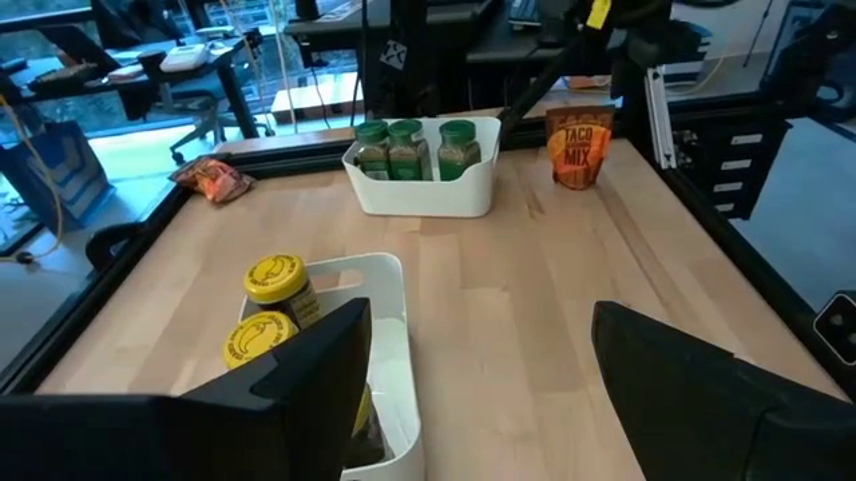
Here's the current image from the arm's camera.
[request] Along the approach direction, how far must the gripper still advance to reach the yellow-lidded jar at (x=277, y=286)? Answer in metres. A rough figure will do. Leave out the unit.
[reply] 0.20
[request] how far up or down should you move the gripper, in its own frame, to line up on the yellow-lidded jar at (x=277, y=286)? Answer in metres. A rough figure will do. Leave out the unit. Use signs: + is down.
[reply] 0.09
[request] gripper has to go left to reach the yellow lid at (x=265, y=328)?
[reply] Yes.
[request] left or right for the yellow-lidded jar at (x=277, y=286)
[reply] left
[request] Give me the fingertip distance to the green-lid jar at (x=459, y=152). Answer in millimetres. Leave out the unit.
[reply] 435
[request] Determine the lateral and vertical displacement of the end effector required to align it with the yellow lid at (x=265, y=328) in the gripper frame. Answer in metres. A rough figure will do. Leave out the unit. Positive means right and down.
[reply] (-0.12, 0.10)
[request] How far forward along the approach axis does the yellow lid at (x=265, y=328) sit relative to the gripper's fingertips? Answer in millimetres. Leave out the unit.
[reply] 161
